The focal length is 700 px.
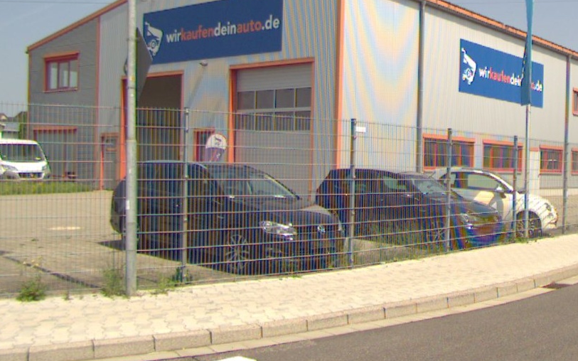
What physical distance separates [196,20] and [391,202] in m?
18.3

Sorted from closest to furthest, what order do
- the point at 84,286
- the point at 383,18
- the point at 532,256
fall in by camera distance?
the point at 84,286 < the point at 532,256 < the point at 383,18

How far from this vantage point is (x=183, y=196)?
8751mm

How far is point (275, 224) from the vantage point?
970 centimetres

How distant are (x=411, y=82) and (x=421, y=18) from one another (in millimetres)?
2446

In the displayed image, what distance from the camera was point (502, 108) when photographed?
3057cm

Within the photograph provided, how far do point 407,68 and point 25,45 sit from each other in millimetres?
20332

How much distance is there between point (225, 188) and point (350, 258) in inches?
120

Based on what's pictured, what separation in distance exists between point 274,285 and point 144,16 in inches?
899

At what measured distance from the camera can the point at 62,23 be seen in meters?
33.6

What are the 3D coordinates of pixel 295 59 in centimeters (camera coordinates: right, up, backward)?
(25, 390, -2354)

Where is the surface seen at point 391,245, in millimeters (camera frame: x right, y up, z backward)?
(1634, -991, -11016)

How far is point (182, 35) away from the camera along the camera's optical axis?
27.7m

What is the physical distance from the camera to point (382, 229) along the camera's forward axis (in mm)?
11004

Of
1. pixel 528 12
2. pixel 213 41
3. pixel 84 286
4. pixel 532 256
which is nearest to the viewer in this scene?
pixel 84 286

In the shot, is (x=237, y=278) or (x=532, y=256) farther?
(x=532, y=256)

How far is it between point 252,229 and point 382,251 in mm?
2593

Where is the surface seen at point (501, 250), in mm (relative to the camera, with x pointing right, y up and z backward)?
(3603, -1152, -11533)

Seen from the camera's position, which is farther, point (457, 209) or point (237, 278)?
point (457, 209)

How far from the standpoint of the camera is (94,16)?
3197cm

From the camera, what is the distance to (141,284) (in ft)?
27.6

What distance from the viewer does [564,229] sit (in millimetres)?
15181

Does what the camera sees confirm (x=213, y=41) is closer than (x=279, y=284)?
No
